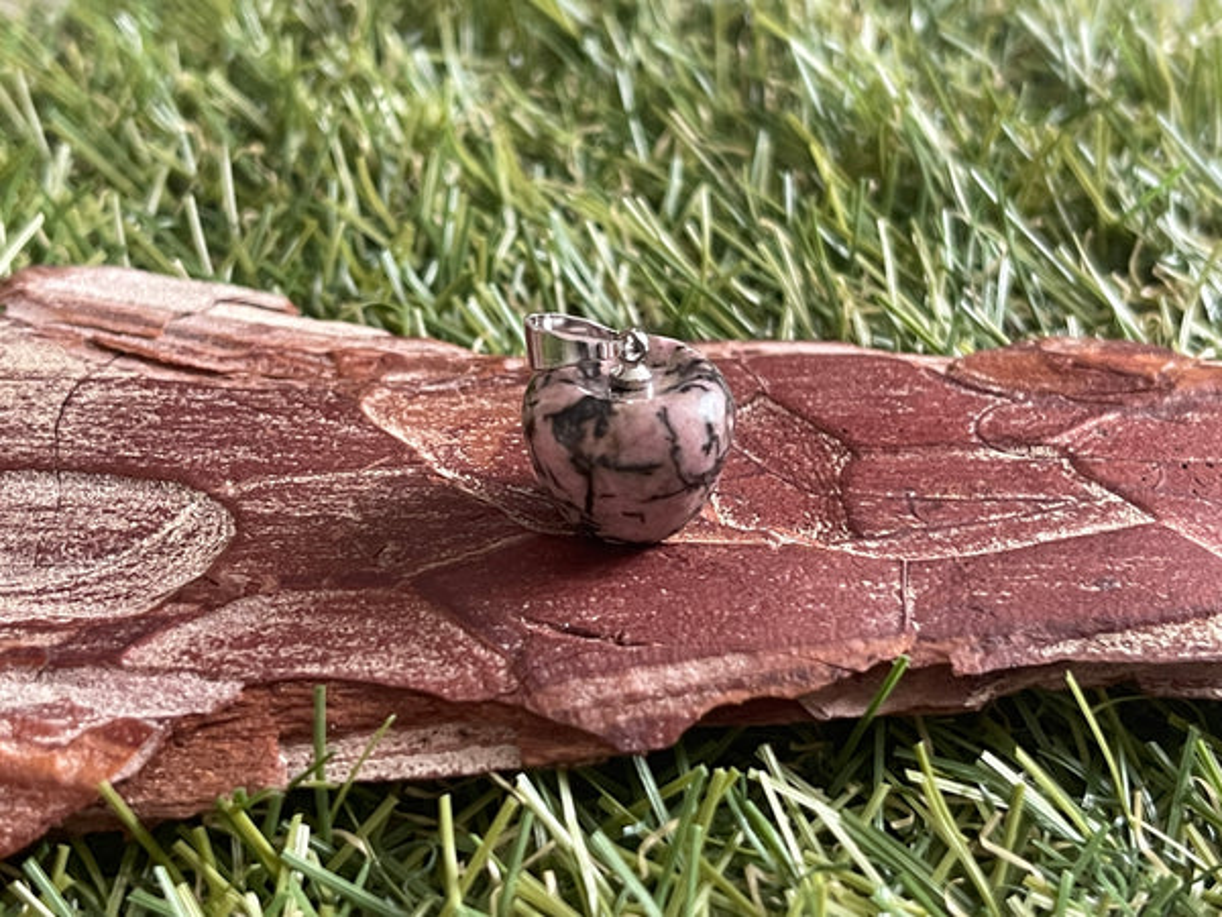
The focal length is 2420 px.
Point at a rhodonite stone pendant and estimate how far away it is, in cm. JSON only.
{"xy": [624, 426], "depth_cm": 17.0}
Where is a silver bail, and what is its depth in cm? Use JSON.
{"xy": [579, 341], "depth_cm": 17.7}
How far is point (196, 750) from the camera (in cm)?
16.7
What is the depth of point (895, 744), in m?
0.177
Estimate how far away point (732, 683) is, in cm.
16.8
